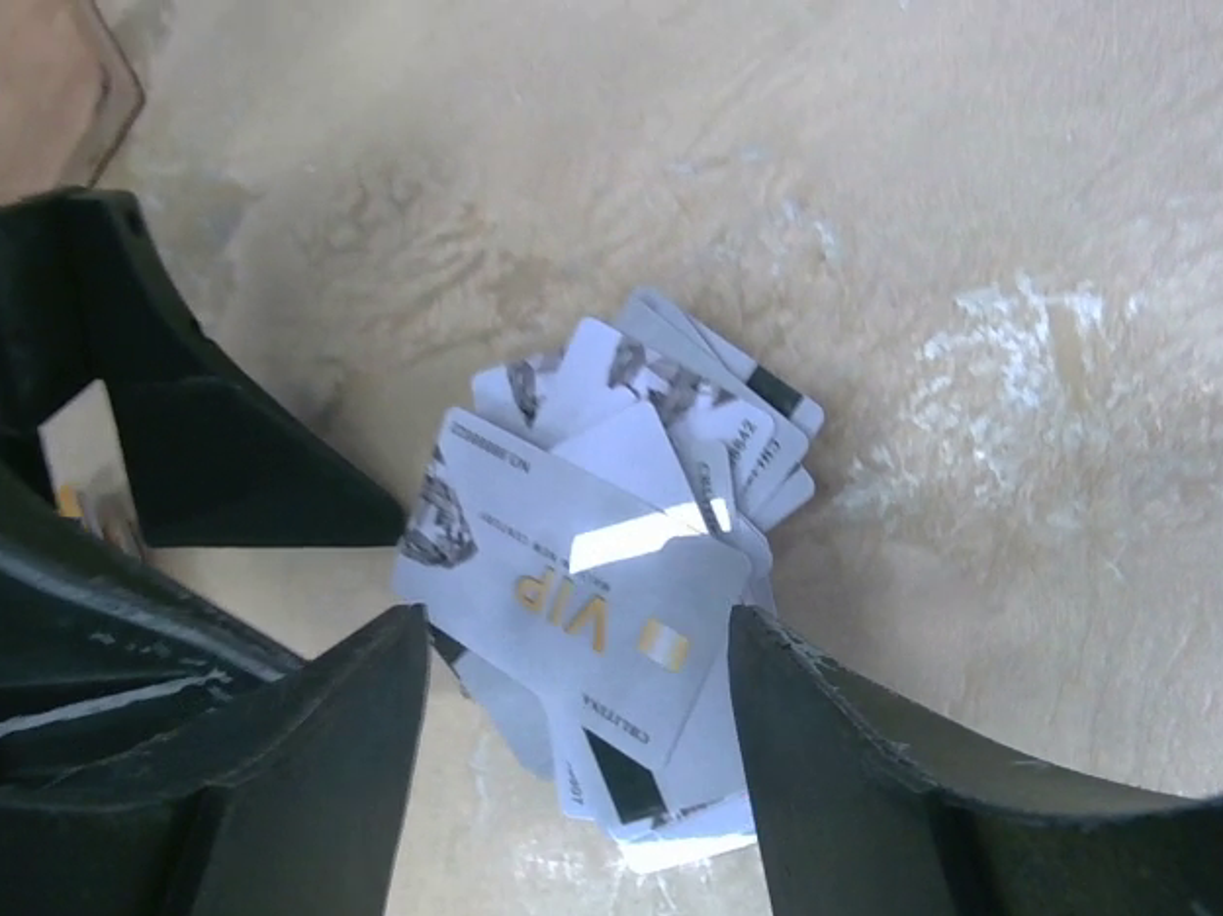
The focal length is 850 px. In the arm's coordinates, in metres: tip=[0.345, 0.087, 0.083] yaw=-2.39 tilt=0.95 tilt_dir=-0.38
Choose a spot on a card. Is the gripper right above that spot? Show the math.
Card: at (572, 586)
Where the gripper would land: (675, 604)
Error right in the image ≈ -0.025 m
Error up in the image ≈ 0.003 m
Image right, in the arm's axes = (cos(yaw), sin(yaw)) = (cos(-2.39), sin(-2.39)) = (-0.731, -0.683)
Image up, in the arm's axes = (-sin(yaw), cos(yaw)) = (0.683, -0.731)
Move = error right × image right + error up × image up = -0.025 × (-0.731, -0.683) + 0.003 × (0.683, -0.731) = (0.020, 0.015) m
Target = tip + move = (0.345, 0.087) + (0.020, 0.015) = (0.365, 0.102) m
Distance to move = √(0.020² + 0.015²) = 0.025 m
Lined up (within 0.02 m)? 0.025 ≥ 0.02, so no
